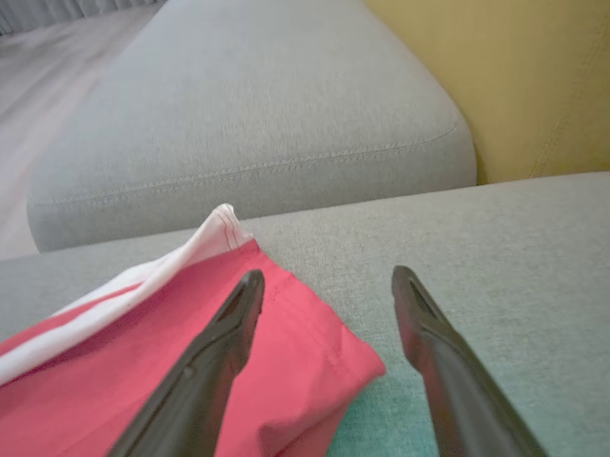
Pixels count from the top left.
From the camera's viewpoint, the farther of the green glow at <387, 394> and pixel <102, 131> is pixel <102, 131>.
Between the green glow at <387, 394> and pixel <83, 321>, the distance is 16.1 cm.
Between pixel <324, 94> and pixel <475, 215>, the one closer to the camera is pixel <475, 215>.
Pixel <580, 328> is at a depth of 14.0 cm.
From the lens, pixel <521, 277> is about 16.7 cm away.
